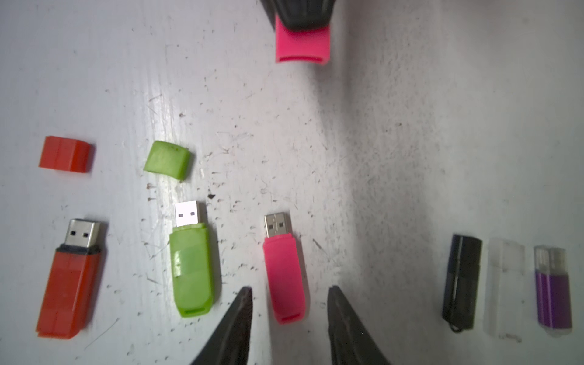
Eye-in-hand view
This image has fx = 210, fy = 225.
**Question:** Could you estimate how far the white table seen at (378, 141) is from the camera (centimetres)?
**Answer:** The depth is 13.5 cm.

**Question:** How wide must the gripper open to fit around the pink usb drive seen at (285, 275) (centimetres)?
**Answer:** About 1.9 cm, judging by the image.

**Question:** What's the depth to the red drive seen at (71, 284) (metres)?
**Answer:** Looks like 0.101 m.

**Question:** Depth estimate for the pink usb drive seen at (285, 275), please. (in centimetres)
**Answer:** Maybe 11.3 cm.

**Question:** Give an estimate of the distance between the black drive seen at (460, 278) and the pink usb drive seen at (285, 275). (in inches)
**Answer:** It comes to 4.2 in.

